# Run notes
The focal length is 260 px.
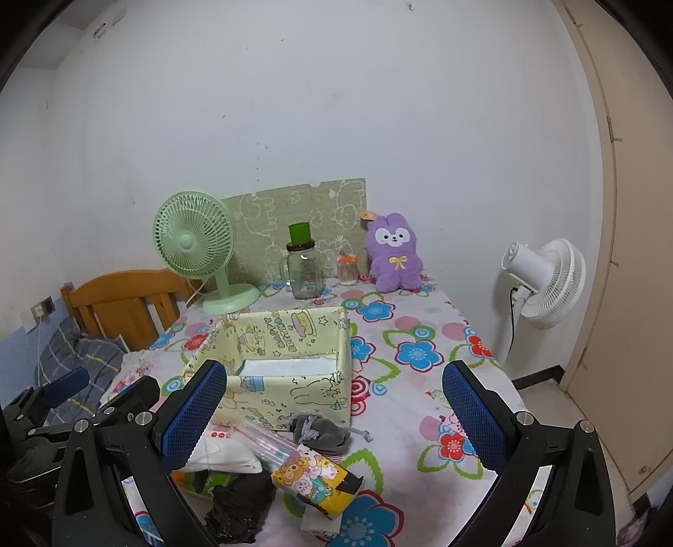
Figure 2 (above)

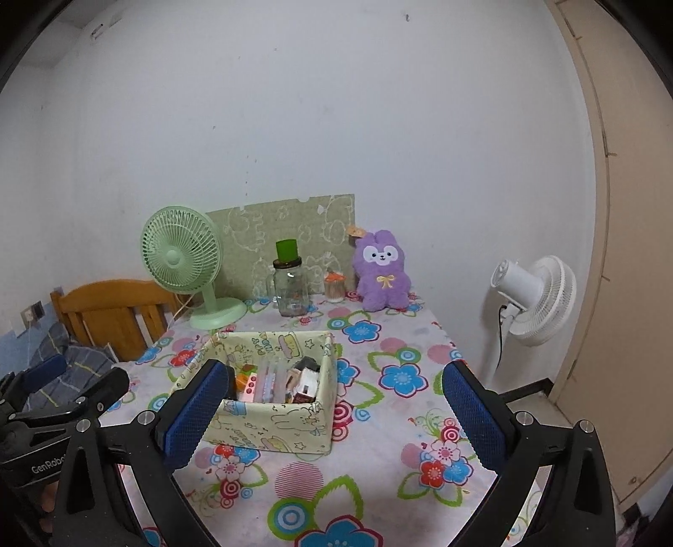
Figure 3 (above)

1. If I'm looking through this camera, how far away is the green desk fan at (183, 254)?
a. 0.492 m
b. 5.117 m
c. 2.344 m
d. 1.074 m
a. 0.492 m
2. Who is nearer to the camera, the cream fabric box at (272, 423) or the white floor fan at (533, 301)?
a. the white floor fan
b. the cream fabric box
b. the cream fabric box
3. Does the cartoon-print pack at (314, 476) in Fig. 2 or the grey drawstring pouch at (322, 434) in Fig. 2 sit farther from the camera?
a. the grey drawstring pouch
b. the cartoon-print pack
a. the grey drawstring pouch
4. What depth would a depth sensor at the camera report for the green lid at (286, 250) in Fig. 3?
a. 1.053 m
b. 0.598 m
b. 0.598 m
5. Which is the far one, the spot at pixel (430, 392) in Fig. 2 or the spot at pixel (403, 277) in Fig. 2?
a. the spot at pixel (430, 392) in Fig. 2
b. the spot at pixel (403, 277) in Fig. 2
b. the spot at pixel (403, 277) in Fig. 2
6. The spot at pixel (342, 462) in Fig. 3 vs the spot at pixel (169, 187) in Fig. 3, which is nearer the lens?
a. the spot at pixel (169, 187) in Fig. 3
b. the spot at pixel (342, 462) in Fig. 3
b. the spot at pixel (342, 462) in Fig. 3
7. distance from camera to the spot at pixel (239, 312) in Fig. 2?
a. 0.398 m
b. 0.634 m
b. 0.634 m
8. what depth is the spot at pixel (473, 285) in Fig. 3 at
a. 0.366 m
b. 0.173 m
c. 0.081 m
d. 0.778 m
d. 0.778 m
